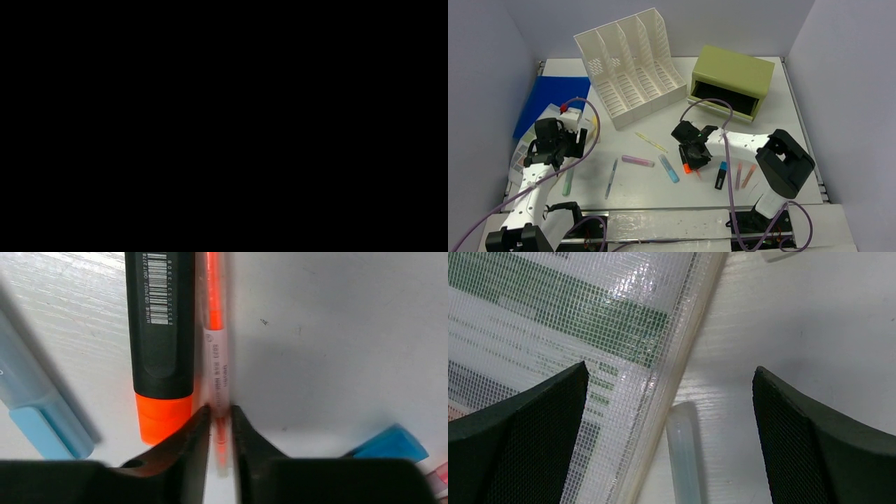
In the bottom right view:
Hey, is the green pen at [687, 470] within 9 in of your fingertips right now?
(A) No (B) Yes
B
